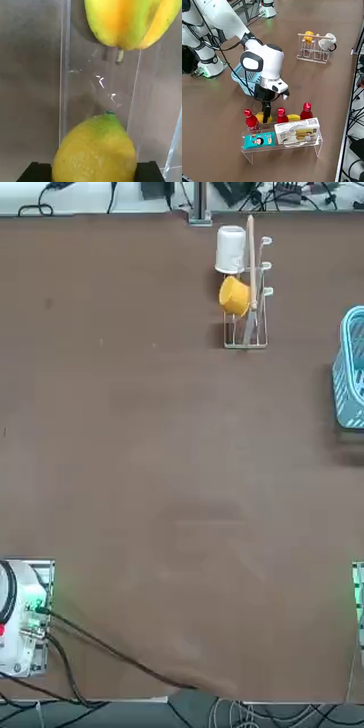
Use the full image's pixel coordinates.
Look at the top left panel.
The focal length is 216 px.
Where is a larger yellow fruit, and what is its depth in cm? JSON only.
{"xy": [133, 0], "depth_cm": 12.2}
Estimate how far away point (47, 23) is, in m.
0.168
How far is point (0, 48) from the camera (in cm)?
16.5
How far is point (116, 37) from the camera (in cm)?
14.3
